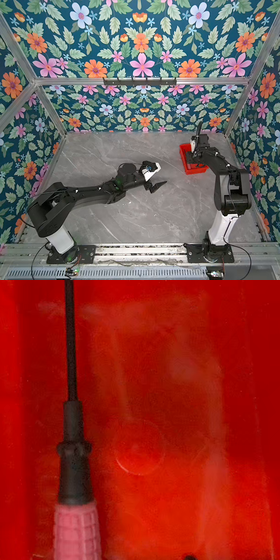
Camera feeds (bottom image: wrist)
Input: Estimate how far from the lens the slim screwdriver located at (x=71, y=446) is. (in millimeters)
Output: The depth is 148 mm.
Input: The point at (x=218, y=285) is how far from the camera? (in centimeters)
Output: Its depth is about 18 cm.
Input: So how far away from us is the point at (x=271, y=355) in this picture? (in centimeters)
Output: The camera is 16 cm from the point at (x=271, y=355).
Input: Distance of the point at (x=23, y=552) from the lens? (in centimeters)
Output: It's 15 cm away.
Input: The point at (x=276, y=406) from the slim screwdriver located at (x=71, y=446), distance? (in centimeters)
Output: About 9 cm, straight-line.
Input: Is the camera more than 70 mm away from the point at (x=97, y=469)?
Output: Yes
